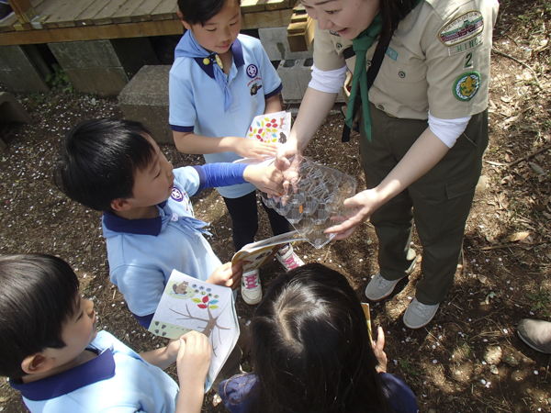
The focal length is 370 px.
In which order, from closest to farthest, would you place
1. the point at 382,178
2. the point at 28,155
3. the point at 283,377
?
the point at 283,377
the point at 382,178
the point at 28,155

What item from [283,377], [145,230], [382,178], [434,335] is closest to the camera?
[283,377]

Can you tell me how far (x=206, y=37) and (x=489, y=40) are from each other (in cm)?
119

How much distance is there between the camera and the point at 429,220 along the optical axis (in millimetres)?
1762

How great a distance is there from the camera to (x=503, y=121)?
3191 millimetres

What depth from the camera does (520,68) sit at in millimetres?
3410

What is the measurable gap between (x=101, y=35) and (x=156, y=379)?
13.5 feet

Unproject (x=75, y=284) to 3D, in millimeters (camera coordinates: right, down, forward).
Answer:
(-647, 254, 1196)

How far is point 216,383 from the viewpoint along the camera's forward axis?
2271mm

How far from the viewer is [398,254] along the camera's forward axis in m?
2.27

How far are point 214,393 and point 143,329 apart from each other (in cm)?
77

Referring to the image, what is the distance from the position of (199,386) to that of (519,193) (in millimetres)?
2727

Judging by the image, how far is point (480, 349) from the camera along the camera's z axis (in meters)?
2.21

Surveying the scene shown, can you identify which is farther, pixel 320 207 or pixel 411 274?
pixel 411 274

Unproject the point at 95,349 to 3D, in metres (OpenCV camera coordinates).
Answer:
(-0.65, 0.51, 1.32)

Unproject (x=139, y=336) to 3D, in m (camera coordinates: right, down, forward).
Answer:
(-1.01, 0.96, 2.74)

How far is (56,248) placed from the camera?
135 inches

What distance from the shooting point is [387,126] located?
161 centimetres

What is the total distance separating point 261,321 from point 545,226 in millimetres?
2499

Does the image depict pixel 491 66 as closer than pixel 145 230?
No

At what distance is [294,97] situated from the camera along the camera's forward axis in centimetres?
368

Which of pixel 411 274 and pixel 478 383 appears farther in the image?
pixel 411 274

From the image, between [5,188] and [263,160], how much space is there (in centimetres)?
362
